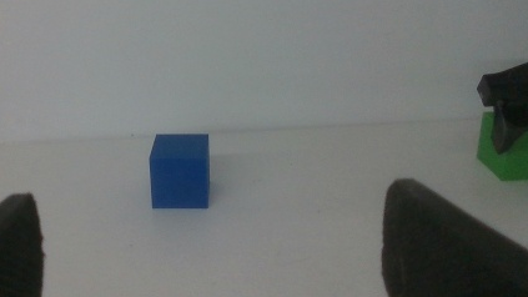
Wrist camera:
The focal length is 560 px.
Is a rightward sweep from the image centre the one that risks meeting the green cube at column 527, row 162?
yes

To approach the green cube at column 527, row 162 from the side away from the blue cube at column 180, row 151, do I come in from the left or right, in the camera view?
right

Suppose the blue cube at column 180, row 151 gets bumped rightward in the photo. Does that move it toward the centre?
yes

